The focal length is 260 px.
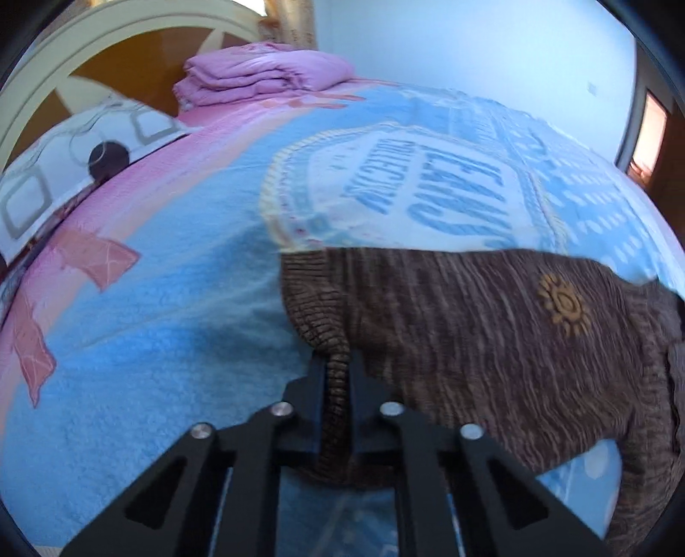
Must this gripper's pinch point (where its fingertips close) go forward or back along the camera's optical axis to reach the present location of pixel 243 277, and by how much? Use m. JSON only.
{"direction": "forward", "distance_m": 0.021}

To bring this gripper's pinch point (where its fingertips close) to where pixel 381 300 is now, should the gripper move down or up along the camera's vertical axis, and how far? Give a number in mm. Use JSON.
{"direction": "up", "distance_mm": 30}

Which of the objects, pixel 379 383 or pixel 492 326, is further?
pixel 492 326

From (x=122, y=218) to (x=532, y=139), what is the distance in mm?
760

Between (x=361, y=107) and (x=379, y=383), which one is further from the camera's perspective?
(x=361, y=107)

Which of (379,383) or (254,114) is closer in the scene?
(379,383)

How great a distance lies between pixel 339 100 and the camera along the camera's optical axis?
45.9 centimetres

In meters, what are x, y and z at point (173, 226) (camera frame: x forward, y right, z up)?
(0.186, -0.136, 0.056)

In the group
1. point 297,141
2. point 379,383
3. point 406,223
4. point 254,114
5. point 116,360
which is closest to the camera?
point 379,383

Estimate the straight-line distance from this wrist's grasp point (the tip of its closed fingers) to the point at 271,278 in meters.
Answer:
0.061

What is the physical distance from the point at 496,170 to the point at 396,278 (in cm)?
23.9

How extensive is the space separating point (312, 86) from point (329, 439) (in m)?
0.746

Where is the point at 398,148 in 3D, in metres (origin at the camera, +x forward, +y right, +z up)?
(0.276, 0.077, 0.174)

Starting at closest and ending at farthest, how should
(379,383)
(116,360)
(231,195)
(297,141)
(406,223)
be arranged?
(379,383) → (116,360) → (406,223) → (231,195) → (297,141)

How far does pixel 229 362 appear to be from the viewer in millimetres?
118

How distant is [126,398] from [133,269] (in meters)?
0.103

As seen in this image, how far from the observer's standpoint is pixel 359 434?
6.8 cm

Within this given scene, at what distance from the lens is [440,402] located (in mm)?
104

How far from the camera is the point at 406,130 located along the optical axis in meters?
0.321

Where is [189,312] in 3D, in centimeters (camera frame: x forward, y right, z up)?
(13.4, -8.3, -1.2)

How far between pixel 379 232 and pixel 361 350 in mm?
95

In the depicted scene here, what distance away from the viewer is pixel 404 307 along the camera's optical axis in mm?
138

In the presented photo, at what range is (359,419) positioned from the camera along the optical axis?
0.244ft

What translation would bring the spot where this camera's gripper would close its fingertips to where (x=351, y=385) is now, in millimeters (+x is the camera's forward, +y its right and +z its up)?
(-40, 6, 1)

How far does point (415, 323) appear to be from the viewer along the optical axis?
131mm

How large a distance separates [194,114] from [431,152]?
64.8cm

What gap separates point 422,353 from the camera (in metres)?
0.122
